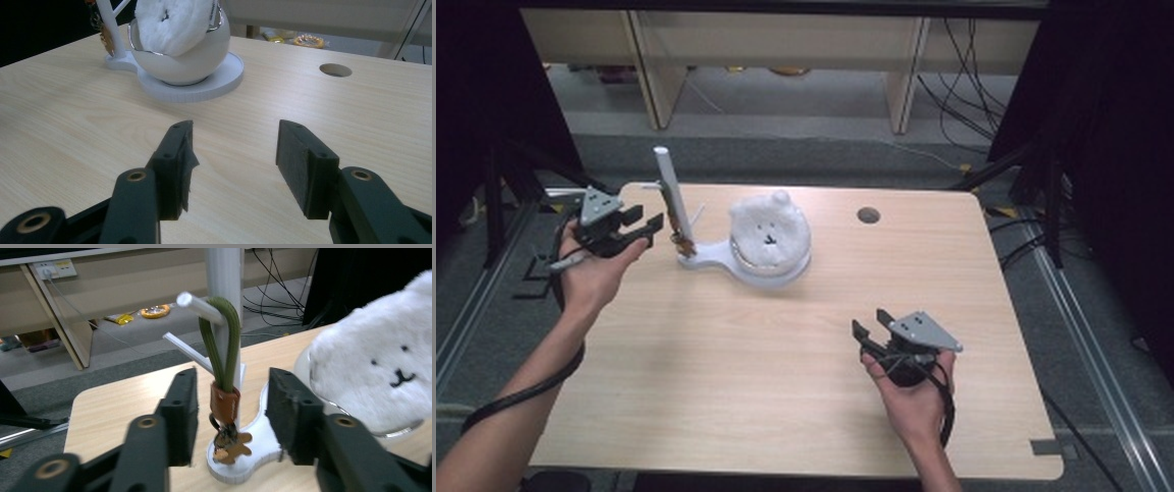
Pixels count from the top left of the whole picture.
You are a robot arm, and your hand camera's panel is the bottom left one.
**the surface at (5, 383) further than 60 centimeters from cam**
Yes

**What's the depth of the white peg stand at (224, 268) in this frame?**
12 centimeters

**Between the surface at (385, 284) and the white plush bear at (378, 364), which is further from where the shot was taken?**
The surface at (385, 284)

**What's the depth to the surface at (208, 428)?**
30 centimeters

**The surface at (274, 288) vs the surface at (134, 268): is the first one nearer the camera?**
No

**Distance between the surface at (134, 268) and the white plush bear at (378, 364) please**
140 centimeters

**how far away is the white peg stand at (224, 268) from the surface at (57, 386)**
162 centimeters

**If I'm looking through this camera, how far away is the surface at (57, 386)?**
138 centimeters

